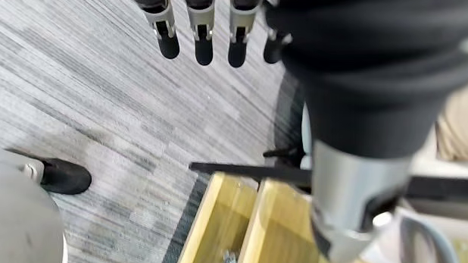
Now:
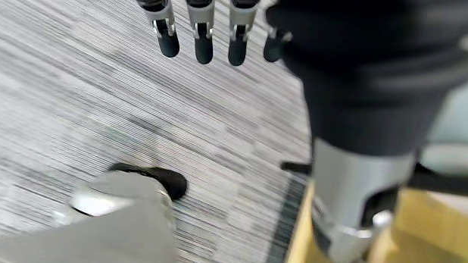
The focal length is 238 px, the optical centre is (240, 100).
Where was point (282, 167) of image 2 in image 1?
[190, 167]
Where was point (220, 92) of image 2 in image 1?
[141, 90]
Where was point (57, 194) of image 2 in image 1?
out of view
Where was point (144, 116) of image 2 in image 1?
[51, 102]
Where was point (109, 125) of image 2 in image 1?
[8, 107]
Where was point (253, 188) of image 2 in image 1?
[161, 186]
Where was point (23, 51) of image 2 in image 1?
out of view
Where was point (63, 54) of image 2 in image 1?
out of view
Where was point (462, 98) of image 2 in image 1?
hidden
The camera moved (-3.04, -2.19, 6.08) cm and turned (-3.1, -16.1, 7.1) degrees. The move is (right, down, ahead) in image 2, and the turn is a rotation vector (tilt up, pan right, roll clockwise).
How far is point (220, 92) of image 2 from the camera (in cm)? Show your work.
In image 1: (141, 90)
Lens distortion: small
With the camera's turn undone = (141, 90) rotated by (3.1, 16.1, -7.1) degrees = (211, 86)
Parallax in x = 211 - 220 = -9 px, too small to triangulate
Depth by eye ≈ 64.2 cm
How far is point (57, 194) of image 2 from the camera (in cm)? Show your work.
In image 1: out of view, so can't triangulate
Depth by eye ≈ 47.7 cm
